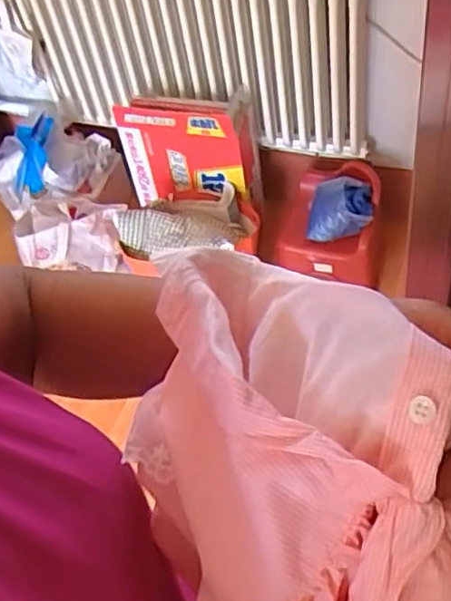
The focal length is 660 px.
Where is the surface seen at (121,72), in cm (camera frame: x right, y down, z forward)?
(-28.6, -62.4, 179.5)

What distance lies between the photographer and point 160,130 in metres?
1.716

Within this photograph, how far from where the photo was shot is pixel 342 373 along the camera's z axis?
275 mm

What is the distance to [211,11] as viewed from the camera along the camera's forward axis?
5.266 feet

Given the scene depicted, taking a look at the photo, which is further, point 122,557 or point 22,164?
point 22,164

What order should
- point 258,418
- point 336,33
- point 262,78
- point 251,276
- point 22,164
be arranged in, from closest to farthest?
point 258,418 < point 251,276 < point 336,33 < point 262,78 < point 22,164

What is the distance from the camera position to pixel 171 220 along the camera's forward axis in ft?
5.605

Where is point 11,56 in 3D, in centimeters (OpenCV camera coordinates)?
(-60.5, -69.1, 187.1)

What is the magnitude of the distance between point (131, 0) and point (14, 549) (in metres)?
1.627

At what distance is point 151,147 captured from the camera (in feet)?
5.809

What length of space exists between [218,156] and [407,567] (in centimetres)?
154.1

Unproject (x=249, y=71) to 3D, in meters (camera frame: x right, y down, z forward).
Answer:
(0.062, -0.609, 1.718)

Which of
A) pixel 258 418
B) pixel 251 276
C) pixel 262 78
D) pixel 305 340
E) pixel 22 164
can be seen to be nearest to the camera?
pixel 258 418

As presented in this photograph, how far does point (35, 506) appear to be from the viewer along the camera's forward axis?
281 millimetres

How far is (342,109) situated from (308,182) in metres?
0.232

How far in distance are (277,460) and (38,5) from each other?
1769mm

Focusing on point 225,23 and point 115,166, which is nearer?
point 225,23

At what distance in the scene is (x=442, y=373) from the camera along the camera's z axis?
0.839 ft

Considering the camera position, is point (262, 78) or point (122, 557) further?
point (262, 78)

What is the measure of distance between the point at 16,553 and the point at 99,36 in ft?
5.548

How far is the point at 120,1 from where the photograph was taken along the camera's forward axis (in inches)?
64.60

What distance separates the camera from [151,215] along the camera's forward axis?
1.711m

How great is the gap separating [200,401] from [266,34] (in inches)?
58.04
